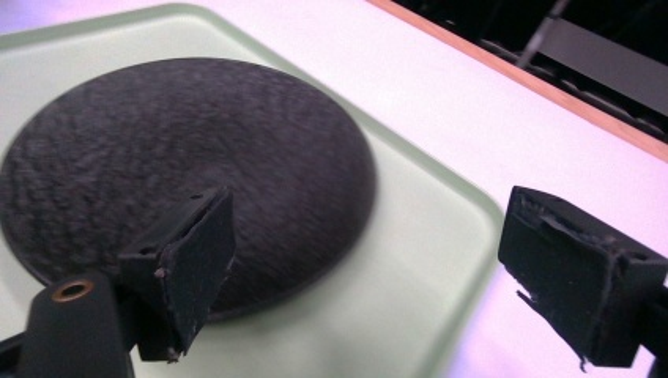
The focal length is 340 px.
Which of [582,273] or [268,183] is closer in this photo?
[582,273]

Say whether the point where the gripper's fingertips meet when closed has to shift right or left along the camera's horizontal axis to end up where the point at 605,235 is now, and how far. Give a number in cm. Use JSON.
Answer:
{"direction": "right", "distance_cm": 4.6}

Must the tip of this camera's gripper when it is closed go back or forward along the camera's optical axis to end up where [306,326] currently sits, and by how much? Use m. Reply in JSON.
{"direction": "forward", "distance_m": 0.065}

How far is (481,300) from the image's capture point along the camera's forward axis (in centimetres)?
20.3

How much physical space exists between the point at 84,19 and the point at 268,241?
0.915ft

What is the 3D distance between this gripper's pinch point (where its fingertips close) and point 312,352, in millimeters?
97

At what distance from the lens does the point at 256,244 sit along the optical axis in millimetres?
185

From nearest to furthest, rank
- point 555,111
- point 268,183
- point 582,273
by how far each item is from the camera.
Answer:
point 582,273 < point 268,183 < point 555,111

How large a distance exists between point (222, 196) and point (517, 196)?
0.253 ft

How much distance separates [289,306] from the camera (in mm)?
183

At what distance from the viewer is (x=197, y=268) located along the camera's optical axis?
76mm

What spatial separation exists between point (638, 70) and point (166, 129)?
78.23 inches

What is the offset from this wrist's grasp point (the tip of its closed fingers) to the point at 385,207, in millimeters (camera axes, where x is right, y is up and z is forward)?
(27, -6, 128)

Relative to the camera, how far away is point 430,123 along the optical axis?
1.060ft

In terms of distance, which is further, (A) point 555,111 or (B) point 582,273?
(A) point 555,111

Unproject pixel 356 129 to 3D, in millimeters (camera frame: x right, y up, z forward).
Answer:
(18, 44, 260)

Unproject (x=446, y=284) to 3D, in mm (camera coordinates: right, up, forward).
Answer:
(69, -59, 209)

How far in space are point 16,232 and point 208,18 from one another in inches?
11.16

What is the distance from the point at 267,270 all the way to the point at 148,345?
0.111 m

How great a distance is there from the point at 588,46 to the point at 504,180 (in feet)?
5.635

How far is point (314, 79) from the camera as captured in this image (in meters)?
0.308

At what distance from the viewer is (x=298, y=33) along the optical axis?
0.387 meters

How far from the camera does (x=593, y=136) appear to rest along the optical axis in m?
0.368

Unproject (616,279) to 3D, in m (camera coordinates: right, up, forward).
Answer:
(0.052, -0.017, 0.062)

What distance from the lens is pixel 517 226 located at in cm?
8.8

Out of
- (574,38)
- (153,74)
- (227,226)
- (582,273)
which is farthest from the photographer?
(574,38)
